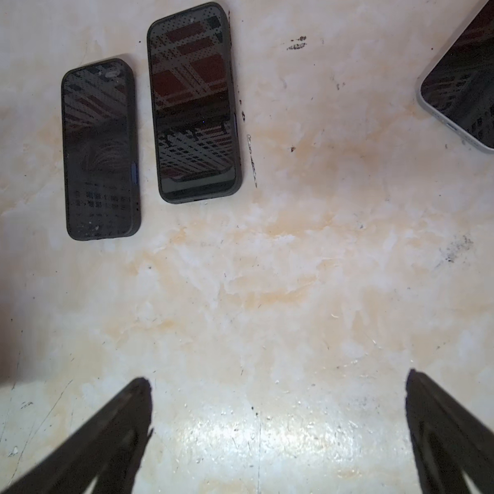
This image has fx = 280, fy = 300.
If the gripper shifted slightly right, as seen from its camera, would its distance to the glossy black phone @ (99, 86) become smaller or larger?
larger

Is the glossy black phone inside a full-height crop that spans from the image's right edge to the gripper?
no

